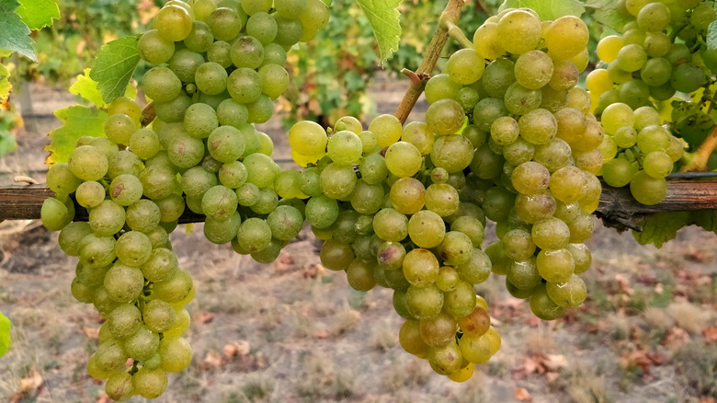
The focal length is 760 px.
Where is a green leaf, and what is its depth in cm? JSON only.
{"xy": [115, 66], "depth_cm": 32.2}
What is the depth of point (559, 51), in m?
0.279
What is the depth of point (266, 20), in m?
0.291
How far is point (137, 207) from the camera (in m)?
0.282
